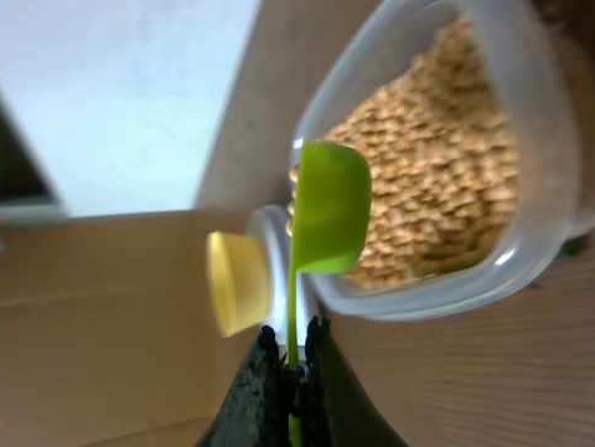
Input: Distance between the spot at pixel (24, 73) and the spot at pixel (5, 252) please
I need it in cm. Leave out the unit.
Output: 73.4
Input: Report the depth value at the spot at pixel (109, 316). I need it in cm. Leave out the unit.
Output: 110.7
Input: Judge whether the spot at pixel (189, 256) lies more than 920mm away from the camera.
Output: Yes
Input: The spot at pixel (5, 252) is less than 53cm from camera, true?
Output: No
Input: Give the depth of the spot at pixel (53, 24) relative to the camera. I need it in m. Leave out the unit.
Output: 0.475
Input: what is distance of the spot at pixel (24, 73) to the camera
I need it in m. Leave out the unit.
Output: 0.547
